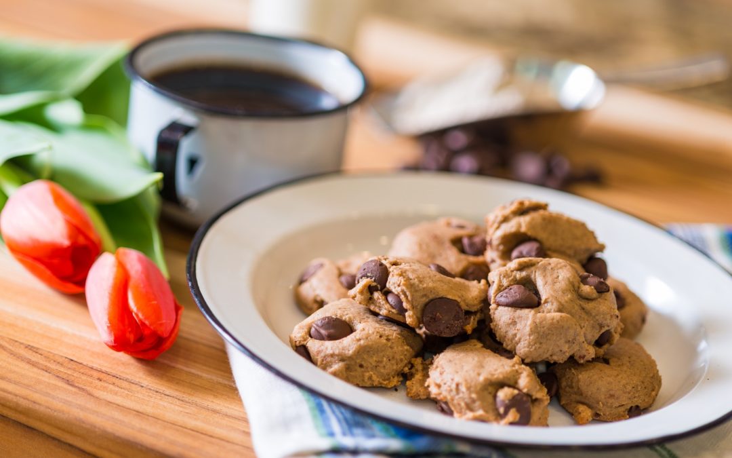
Out of the white enamel mug at (228, 134) and the chocolate chip cookie at (420, 296), which one is the farther away?
A. the chocolate chip cookie B. the white enamel mug
-> B. the white enamel mug
Out of pixel (497, 392) and pixel (238, 98), which one is the farther away?
A. pixel (497, 392) B. pixel (238, 98)
-> B. pixel (238, 98)
Out of the chocolate chip at (517, 298) and pixel (472, 156), which one is the farther away?
A. pixel (472, 156) B. the chocolate chip at (517, 298)
-> A. pixel (472, 156)
